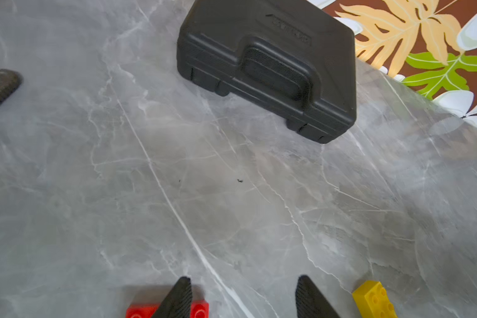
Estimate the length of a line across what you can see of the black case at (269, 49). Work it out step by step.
Real span ≈ 22.0 cm
Edge pixels: (190, 11), (355, 90)
Span in the image = √((355 − 190)² + (90 − 11)²) = 183 px
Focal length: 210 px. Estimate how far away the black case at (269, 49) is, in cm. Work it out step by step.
Distance from the camera = focal length × real span / span in the image = 210 × 22.0 / 183 = 25.2 cm
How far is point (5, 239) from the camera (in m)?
0.161
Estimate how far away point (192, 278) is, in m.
0.197
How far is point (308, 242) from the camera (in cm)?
25.4
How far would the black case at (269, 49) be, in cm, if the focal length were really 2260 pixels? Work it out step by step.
Distance from the camera = focal length × real span / span in the image = 2260 × 22.0 / 183 = 271.7 cm
